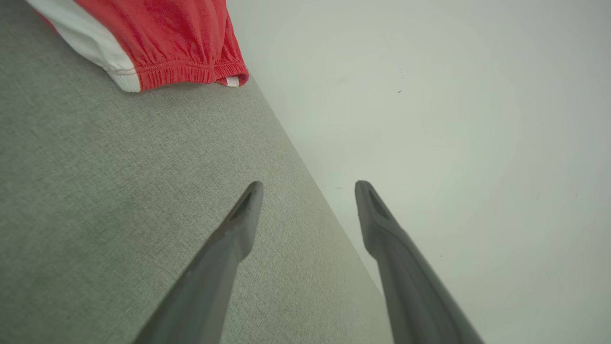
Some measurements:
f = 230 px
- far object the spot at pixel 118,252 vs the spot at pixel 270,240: The spot at pixel 270,240
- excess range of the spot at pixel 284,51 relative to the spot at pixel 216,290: 47.0 centimeters
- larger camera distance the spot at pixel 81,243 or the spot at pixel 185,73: The spot at pixel 185,73
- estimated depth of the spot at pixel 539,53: 49.6 centimeters
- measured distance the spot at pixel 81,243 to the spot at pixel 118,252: 1.9 centimeters
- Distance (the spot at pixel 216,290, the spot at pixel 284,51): 57.6 centimeters
